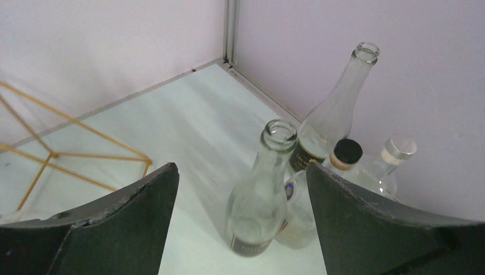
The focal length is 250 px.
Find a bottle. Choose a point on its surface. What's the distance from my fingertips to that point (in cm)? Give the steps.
Where the fingertips would meet: pixel (240, 167), depth ≈ 14.9 cm
Bottle: pixel (324, 129), depth ≈ 39.7 cm
Forward = object depth − fingertip depth = 39.7 − 14.9 = 24.8 cm
Right of the fingertips ≈ 13.1 cm
Down from the fingertips ≈ -3.2 cm
Total distance = √(forward² + right² + down²) = √(24.8² + 13.1² + (-3.2)²) = 28.2 cm
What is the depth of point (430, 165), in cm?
48.2
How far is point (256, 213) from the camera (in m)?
0.298
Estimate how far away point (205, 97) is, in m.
0.654
